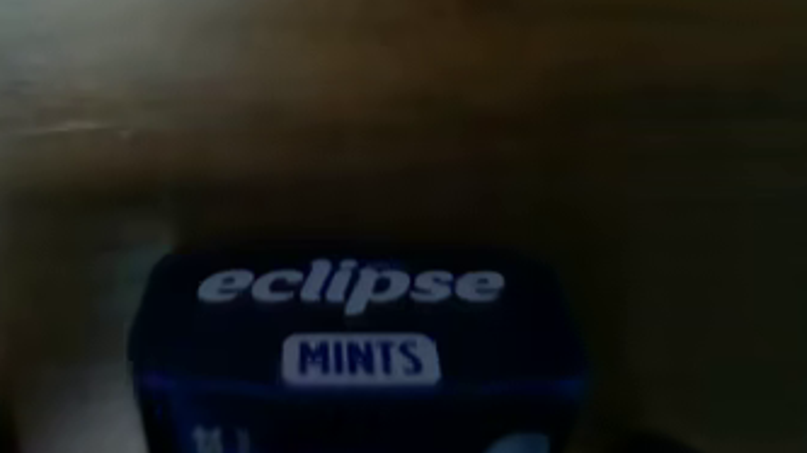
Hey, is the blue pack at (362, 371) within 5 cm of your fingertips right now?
Yes.

